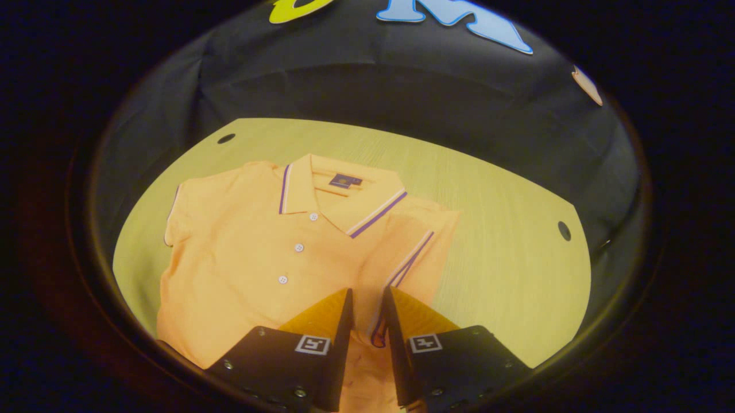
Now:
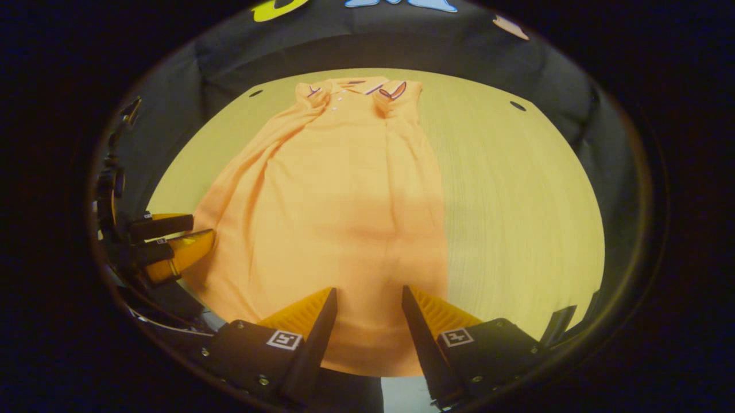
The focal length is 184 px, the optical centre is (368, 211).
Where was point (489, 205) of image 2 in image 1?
out of view
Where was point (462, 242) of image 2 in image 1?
out of view
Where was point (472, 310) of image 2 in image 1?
out of view
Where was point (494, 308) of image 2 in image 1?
out of view
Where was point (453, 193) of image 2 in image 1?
out of view
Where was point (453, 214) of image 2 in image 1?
out of view
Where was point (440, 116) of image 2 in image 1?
hidden
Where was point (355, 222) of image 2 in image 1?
out of view
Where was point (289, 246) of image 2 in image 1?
out of view
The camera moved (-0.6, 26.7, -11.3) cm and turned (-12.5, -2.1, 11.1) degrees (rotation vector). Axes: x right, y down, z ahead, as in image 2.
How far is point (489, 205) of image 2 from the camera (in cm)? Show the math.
Match in image 1: out of view, so can't triangulate
Estimated depth ≈ 17.3 cm
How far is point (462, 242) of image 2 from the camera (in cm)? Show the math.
Match in image 1: out of view, so can't triangulate
Estimated depth ≈ 15.8 cm
